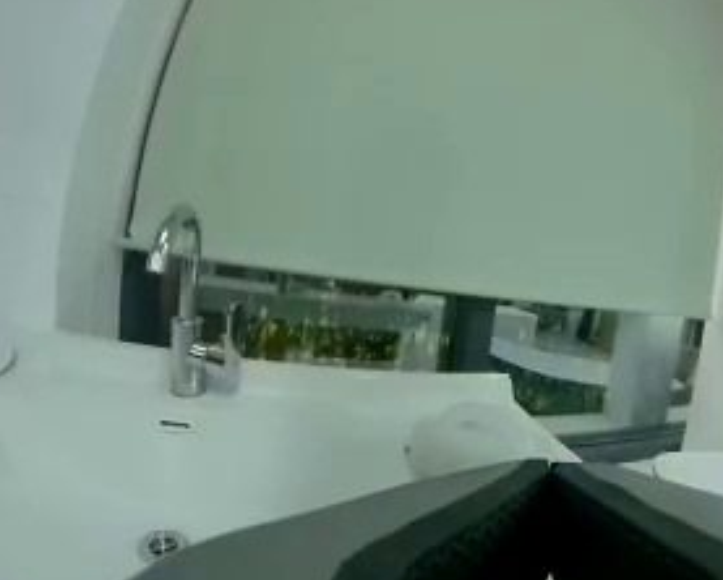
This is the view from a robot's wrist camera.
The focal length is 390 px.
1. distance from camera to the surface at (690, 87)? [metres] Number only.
0.782
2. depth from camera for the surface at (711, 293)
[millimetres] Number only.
865
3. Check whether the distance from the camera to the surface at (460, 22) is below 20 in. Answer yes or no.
No
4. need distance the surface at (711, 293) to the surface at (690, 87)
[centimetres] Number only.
66.4
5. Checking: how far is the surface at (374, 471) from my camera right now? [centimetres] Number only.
45.8
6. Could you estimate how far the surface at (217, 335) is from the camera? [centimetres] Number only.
59.4
